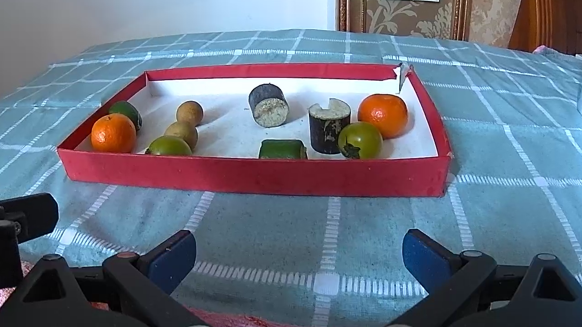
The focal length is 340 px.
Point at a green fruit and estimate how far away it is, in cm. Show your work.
Pixel: (360, 140)
Opposite edges: (337, 140), (382, 140)
Span in the image = 382 − 337 = 45 px
Real span ≈ 3.4 cm
Distance = focal length × real span / span in the image = 340 × 3.4 / 45 = 25.7 cm
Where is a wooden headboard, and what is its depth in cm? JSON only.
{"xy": [562, 2], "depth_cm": 81.4}
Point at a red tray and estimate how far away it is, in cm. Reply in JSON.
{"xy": [415, 175], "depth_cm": 21.9}
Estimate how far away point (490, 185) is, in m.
0.240
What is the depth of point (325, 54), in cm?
51.9
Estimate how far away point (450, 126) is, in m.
0.323
